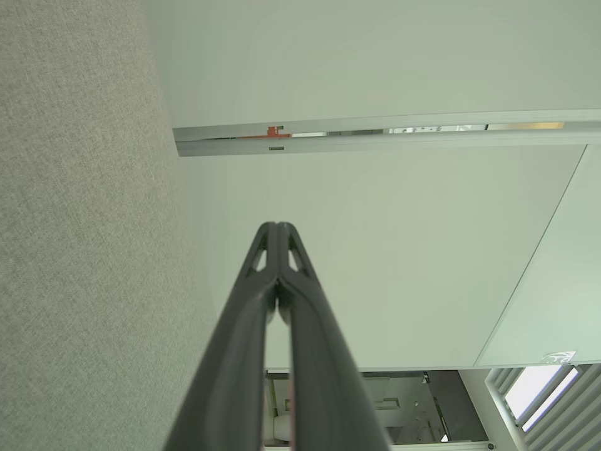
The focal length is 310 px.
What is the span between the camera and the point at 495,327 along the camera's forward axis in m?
1.013

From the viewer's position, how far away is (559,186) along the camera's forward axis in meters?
0.751

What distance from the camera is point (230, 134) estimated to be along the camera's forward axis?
0.656 m

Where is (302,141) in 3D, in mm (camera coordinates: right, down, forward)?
(5, -188, 674)

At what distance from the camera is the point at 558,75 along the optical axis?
61.5 centimetres

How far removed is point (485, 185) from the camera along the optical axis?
74.5cm

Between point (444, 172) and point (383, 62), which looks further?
point (444, 172)

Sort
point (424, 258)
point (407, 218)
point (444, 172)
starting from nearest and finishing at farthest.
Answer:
point (444, 172) < point (407, 218) < point (424, 258)

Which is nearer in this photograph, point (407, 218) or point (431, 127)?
point (431, 127)

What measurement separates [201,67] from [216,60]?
0.110 feet

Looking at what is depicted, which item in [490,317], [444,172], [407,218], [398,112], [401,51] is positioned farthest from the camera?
[490,317]

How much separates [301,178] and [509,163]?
46.5 centimetres

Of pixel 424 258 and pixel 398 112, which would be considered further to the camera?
pixel 424 258

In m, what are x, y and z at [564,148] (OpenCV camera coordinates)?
(0.573, -0.169, 0.697)

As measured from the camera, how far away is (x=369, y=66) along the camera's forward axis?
1.964 ft

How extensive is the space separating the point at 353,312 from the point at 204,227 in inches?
21.05

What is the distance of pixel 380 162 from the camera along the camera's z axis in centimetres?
70.5

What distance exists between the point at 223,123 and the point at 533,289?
96.1cm

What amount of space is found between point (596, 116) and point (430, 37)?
396mm

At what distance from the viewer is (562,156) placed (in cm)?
70.8

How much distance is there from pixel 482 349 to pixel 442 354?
0.125m

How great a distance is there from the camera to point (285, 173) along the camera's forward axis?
716 mm

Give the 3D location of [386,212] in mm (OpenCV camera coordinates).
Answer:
(212, -33, 778)
